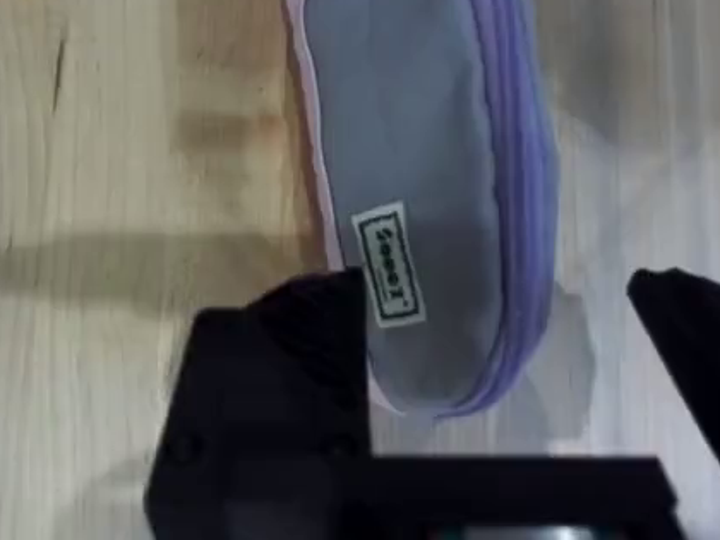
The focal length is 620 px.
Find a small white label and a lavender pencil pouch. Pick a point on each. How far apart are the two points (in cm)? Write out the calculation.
Small white label: pixel (390, 266), depth: about 20.7 cm
Lavender pencil pouch: pixel (424, 146), depth: about 19.7 cm
Gap across the image: about 4.0 cm
Depth gap = 20.7 - 19.7 = 1.0 cm
Straight-line distance = sqrt(gap across the image^2 + depth gap^2) = sqrt(4.0^2 + 1.0^2) = 4.1 cm
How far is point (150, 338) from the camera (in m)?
0.24
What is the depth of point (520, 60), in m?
0.18
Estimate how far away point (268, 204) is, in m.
0.26
